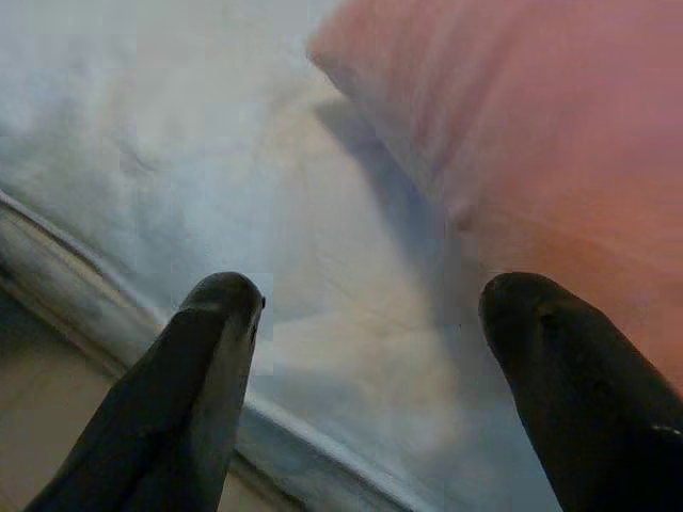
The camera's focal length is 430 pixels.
Of the two, the point at (305, 342) and the point at (560, 443), which one is farther back?
Answer:
The point at (305, 342) is more distant.
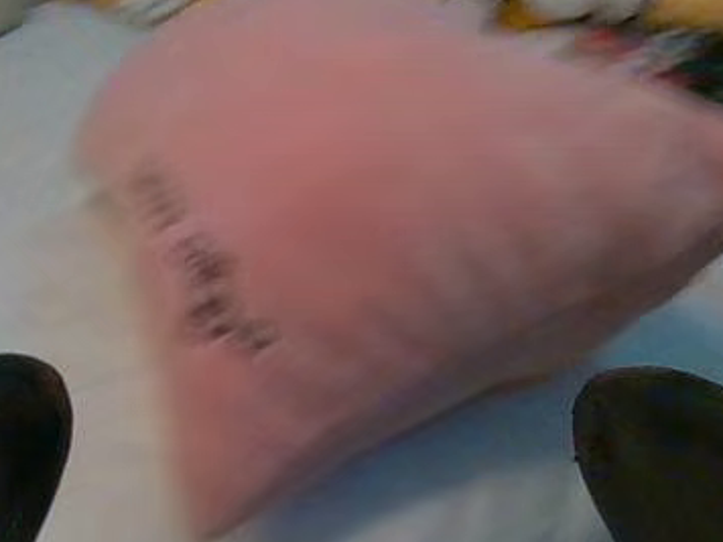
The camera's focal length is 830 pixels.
Of the two, the point at (636, 425) and the point at (267, 281), which one is farther back?
Answer:
The point at (267, 281) is more distant.
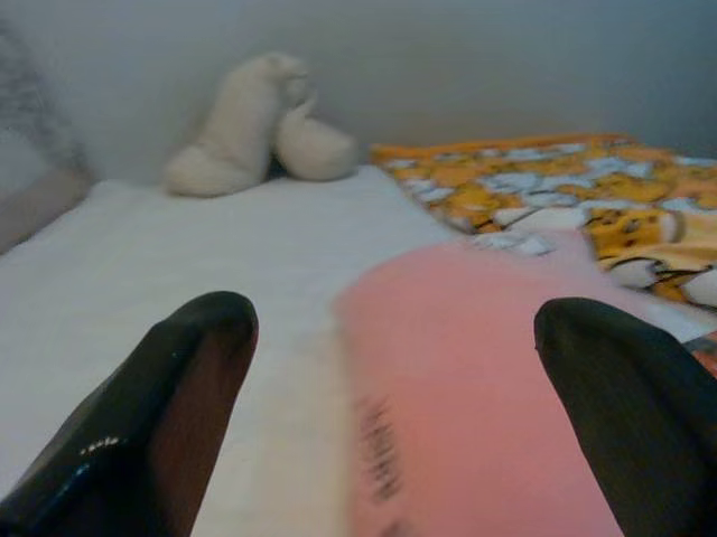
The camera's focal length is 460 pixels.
Of the two, the point at (445, 471) and the point at (409, 336), which one is farther back?
Answer:
The point at (409, 336) is more distant.
